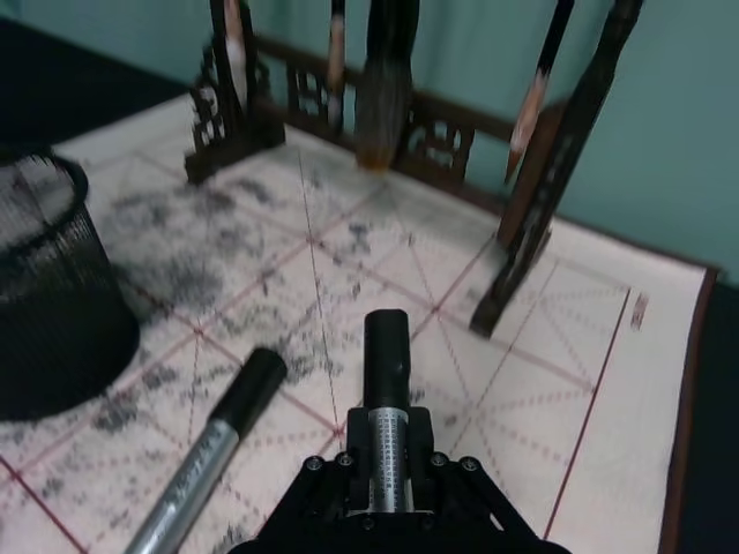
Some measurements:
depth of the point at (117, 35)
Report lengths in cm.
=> It's 54.0 centimeters away.
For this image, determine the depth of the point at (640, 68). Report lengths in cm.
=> Close to 29.2 centimeters.
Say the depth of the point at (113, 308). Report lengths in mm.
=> That's 224 millimeters.
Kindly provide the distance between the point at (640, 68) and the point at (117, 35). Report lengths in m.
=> Around 0.559 meters, point to point.
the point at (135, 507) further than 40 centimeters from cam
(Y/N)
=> N.
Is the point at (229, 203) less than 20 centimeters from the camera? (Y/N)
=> N.
